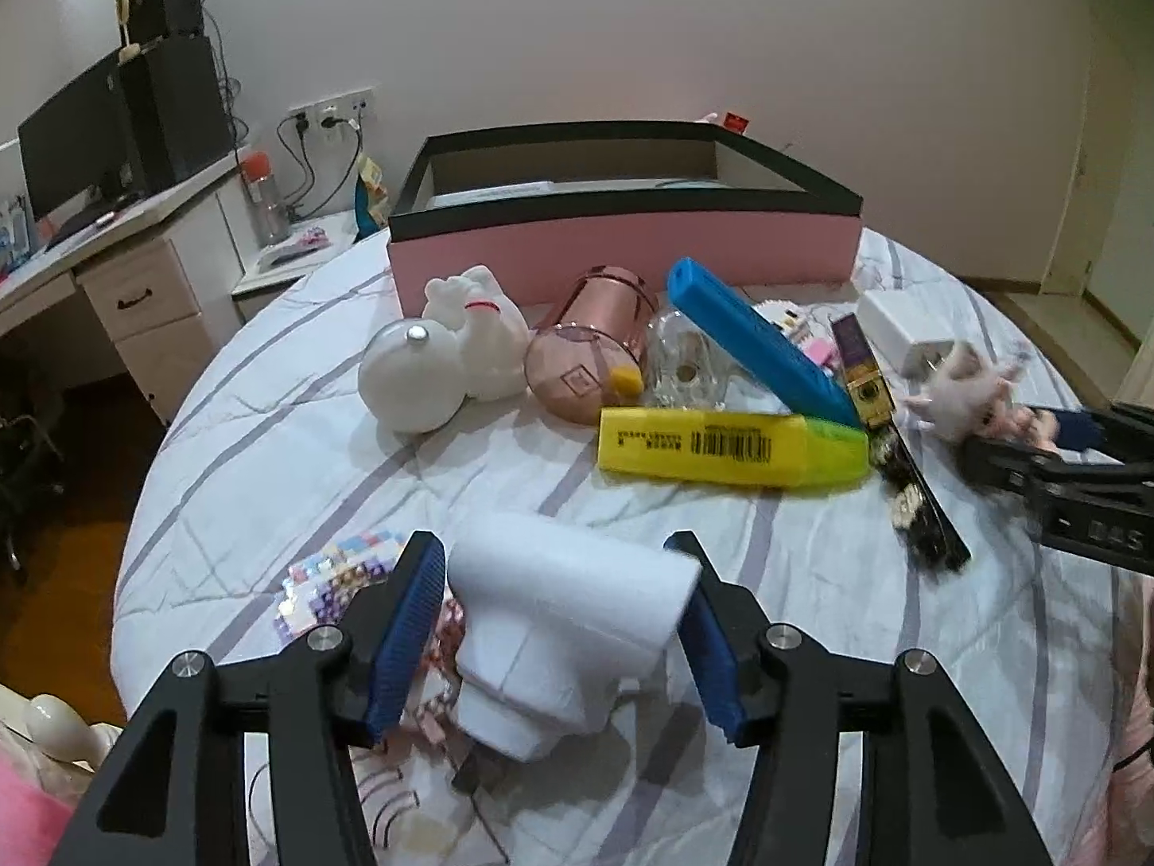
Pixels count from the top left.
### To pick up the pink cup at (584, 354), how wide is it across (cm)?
Looks like 4.3 centimetres.

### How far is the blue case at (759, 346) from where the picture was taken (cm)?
Roughly 15.2 centimetres.

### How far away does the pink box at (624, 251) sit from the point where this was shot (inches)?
9.5 inches.

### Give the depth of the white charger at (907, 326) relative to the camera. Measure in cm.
About 19.9 centimetres.

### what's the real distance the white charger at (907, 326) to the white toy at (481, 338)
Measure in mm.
Just about 210 millimetres.

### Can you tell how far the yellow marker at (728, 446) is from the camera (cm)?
It's roughly 15.9 centimetres from the lens.

